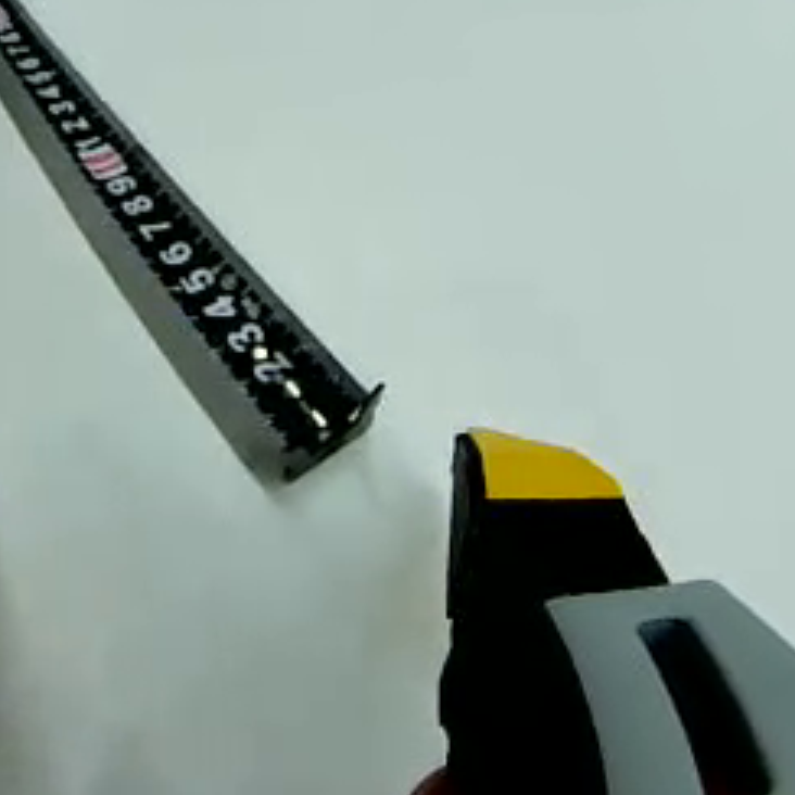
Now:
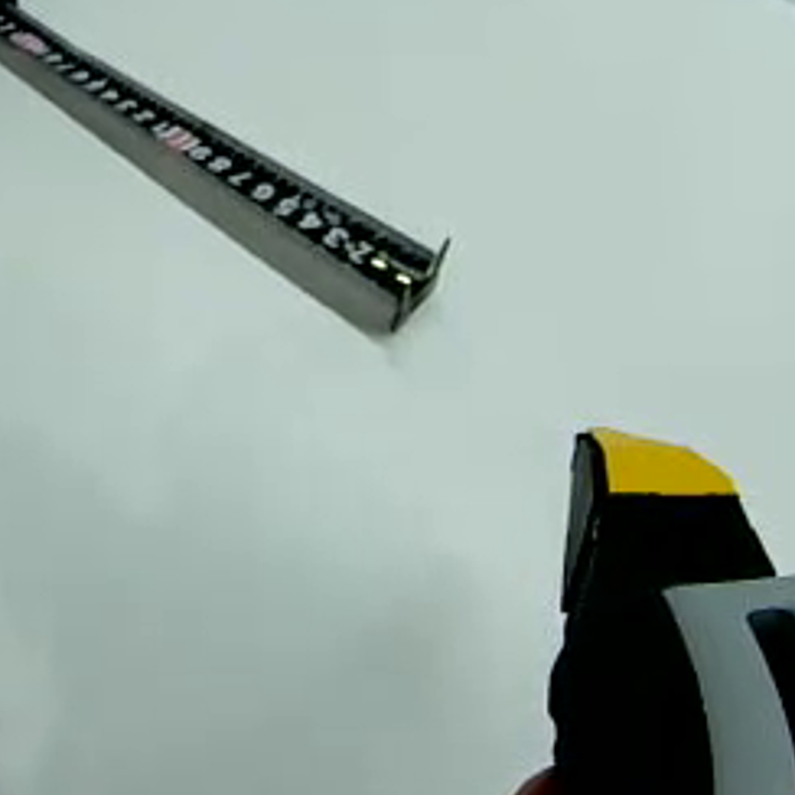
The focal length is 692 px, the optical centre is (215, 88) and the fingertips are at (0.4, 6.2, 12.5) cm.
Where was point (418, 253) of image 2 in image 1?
[345, 386]
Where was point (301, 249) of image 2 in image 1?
[201, 344]
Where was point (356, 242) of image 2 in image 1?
[271, 350]
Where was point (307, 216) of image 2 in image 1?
[221, 299]
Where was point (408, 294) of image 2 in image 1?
[321, 440]
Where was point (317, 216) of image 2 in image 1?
[233, 302]
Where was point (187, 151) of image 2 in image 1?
[105, 180]
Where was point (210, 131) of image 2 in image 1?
[141, 157]
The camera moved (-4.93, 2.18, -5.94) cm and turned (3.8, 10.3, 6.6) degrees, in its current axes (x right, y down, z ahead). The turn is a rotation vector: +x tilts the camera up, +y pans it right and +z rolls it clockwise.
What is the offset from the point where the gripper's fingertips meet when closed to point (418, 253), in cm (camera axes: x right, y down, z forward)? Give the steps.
Same point in image 1: (345, 386)
Lens distortion: large, but it mostly cancels out here
Corrected for the turn = (345, 386) rotated by (-3.8, -10.3, -6.6) degrees = (257, 425)
Parallax in y = 425 - 253 = 172 px
Pixels from centre = 425 - 88 = 337 px
Depth = (focal length × move down - pixels from centre × move ahead) / parallax = (692 × 2.18 - 337 × (-5.94)) / 172 = (1508.56 - (-2001.78)) / 172 = 3510.34 / 172 = 20.4 cm
Right of the camera ≈ 6.3 cm
Down from the camera ≈ 5.1 cm
From the fingertips = (right, down, depth) - fingertips = (6.3, 5.1, 20.4) - (0.4, 6.2, 12.5) = (5.9, -1.1, 7.9) cm
Between the fingers? no
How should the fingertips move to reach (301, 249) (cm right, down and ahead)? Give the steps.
Same point in image 1: (201, 344)
Lens distortion: small
Corrected for the turn = (201, 344) rotated by (-3.8, -10.3, -6.6) degrees = (107, 410)
Parallax in x = 107 - 301 = -194 px
Pixels from centre = 107 - 215 = -108 px
Depth = (focal length × move right - pixels from centre × move ahead) / parallax = (692 × (-4.93) - (-108) × (-5.94)) / (-194) = (-3411.56 - 641.52) / (-194) = -4053.08 / (-194) = 20.9 cm
Right of the camera ≈ 2.7 cm
Down from the camera ≈ 5.0 cm
From the fingertips = (right, down, depth) - fingertips = (2.7, 5.0, 20.9) - (0.4, 6.2, 12.5) = (2.3, -1.2, 8.4) cm
Between the fingers? no
